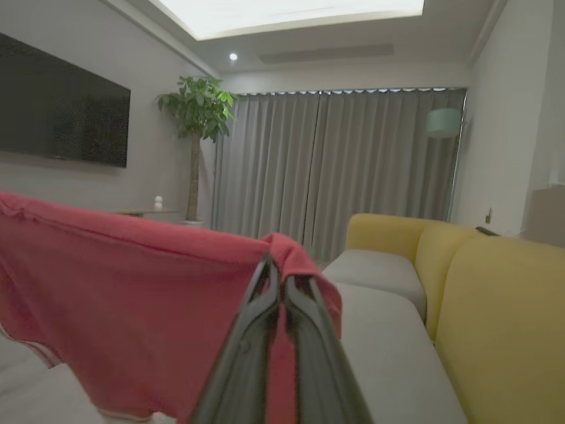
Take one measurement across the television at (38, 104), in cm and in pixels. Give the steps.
Real size ≈ 69.3 cm
Edges: (31, 154), (46, 53)
Size in the image = √((46 - 31)² + (154 - 53)²) = 102 px
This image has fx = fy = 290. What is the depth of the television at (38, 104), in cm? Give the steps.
Distance = focal length · real size / size in the image = 290 · 69.3 / 102 = 197.0 cm
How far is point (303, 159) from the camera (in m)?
3.54
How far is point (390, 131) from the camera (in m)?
3.18
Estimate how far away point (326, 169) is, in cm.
345.7
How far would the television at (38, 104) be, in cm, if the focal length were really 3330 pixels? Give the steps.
Distance = focal length · real size / size in the image = 3330 · 69.3 / 102 = 2262.4 cm
